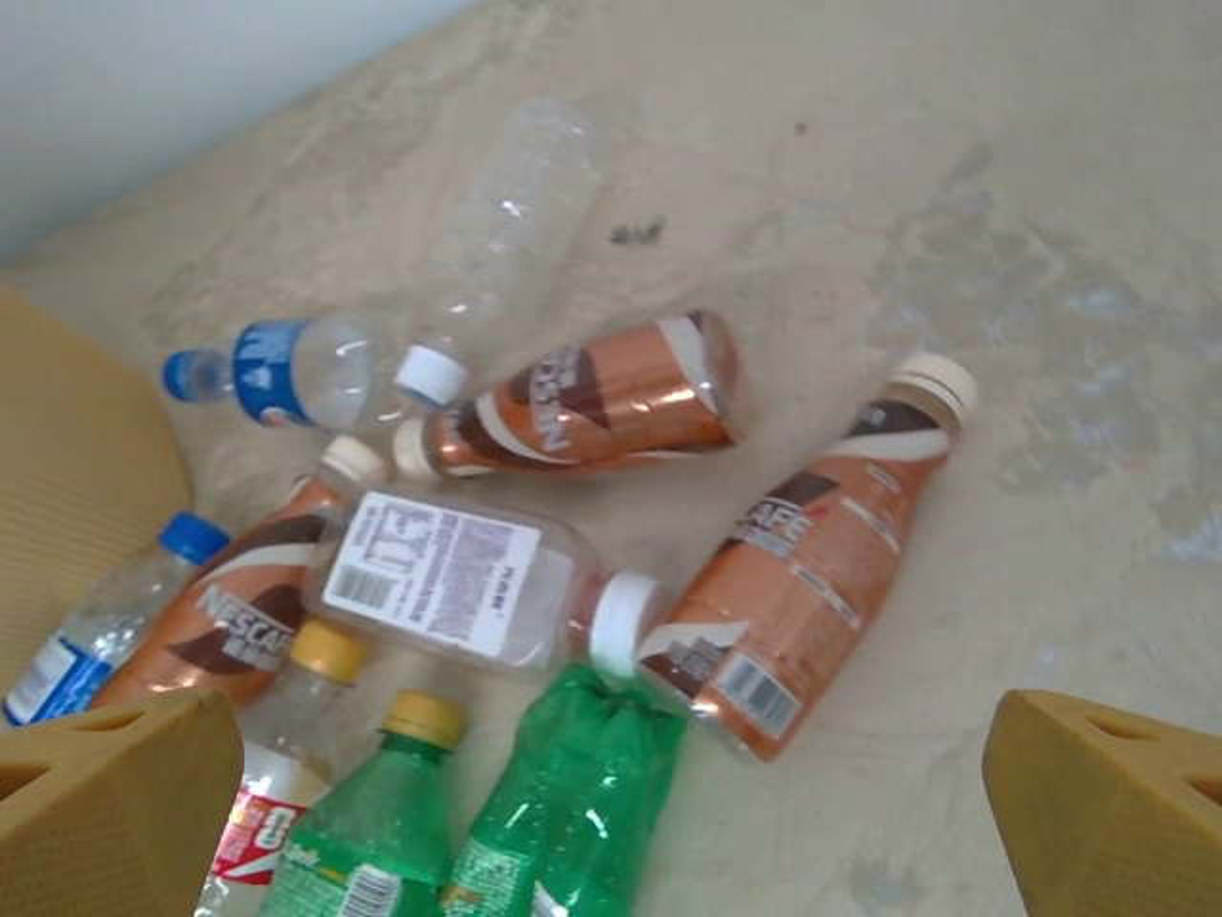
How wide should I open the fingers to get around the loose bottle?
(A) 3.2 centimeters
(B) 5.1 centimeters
B
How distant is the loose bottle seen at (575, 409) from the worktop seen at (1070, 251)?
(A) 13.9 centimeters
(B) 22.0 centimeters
B
